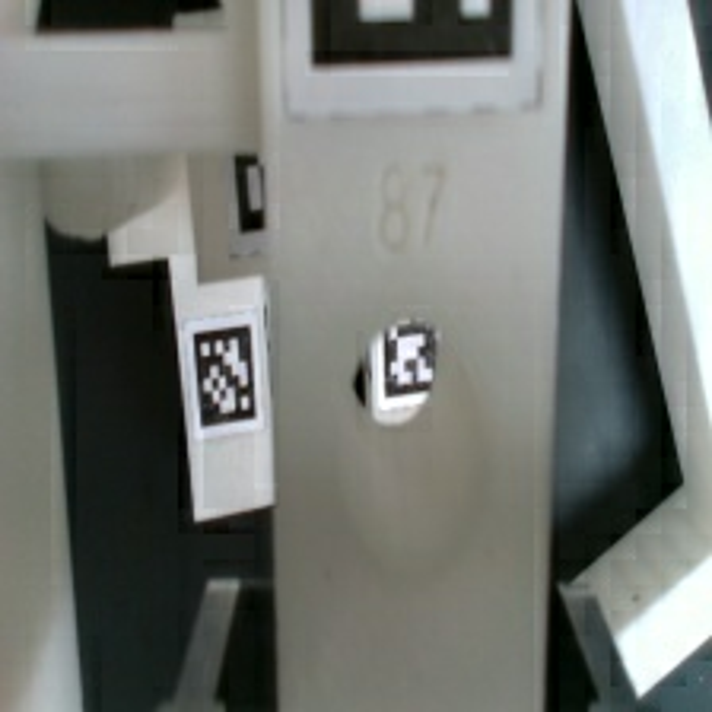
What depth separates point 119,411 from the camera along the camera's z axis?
21.3 cm

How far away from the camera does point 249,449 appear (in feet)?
0.607

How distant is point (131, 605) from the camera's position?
0.225m

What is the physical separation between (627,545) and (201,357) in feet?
0.620

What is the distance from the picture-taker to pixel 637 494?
0.754 ft

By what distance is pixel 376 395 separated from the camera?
18.6 cm

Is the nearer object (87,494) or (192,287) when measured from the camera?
(192,287)

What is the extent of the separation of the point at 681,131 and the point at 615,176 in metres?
0.030

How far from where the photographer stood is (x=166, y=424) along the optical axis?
0.705 feet

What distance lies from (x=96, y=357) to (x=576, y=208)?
203mm

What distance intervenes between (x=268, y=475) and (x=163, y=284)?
6.6cm

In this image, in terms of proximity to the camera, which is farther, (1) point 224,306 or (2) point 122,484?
(2) point 122,484

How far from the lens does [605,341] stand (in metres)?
0.219

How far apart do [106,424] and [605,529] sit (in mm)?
222

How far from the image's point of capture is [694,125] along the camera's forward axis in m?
0.182

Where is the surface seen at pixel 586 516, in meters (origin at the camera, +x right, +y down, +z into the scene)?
(0.103, 0.043, 0.230)

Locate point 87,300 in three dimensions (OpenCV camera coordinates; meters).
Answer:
(-0.112, -0.012, 0.206)

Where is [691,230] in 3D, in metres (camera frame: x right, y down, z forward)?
(0.123, -0.025, 0.187)

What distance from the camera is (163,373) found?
0.696 ft

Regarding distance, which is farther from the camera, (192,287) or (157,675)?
(157,675)

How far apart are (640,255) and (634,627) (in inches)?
3.50
